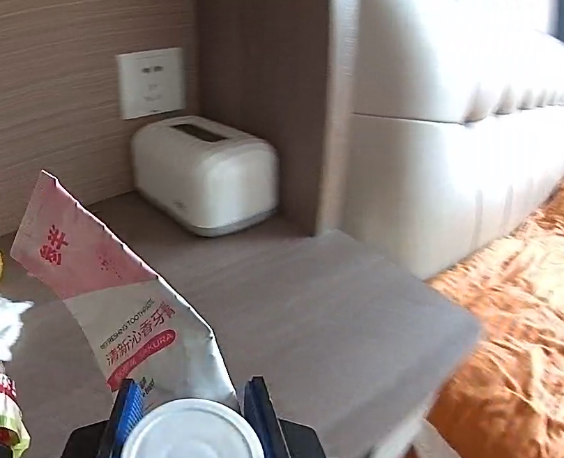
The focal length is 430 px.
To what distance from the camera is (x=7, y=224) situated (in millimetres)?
438

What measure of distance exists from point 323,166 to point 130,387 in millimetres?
359

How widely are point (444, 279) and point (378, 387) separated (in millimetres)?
509

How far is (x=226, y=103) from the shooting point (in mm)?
517

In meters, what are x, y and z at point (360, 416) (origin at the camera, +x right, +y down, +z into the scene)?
(0.058, 0.126, 0.274)

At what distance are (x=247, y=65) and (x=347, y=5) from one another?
0.147 meters

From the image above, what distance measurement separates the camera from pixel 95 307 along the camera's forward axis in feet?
0.463

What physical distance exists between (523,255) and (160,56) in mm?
965

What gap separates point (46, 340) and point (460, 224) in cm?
71.2

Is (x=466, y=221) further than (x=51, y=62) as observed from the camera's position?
Yes

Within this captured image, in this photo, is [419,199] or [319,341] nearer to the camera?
[319,341]

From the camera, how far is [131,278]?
13.6cm

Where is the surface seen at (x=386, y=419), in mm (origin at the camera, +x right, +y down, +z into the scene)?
(78, 128, 273)

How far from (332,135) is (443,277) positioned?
17.75 inches

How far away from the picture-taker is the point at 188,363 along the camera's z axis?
126 millimetres

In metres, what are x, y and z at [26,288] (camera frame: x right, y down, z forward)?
(-0.244, 0.053, 0.356)

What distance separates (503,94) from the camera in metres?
0.843

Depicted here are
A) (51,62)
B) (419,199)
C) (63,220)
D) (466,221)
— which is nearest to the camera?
(63,220)

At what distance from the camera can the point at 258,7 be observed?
0.420m

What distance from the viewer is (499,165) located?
862mm

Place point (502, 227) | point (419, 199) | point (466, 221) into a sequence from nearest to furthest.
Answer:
point (419, 199), point (466, 221), point (502, 227)

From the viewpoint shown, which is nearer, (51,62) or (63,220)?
(63,220)

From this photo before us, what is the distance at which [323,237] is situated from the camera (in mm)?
474
